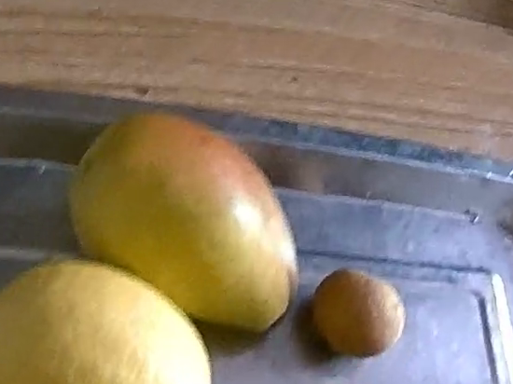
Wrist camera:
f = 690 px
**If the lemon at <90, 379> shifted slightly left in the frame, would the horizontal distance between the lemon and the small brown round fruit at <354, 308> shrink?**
No.

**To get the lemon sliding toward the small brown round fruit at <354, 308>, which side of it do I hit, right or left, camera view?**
Left.

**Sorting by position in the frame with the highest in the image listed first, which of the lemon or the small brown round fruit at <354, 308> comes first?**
The small brown round fruit.

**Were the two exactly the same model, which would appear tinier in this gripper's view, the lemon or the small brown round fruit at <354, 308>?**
The small brown round fruit.

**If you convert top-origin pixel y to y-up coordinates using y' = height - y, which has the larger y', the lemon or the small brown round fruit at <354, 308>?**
The small brown round fruit.

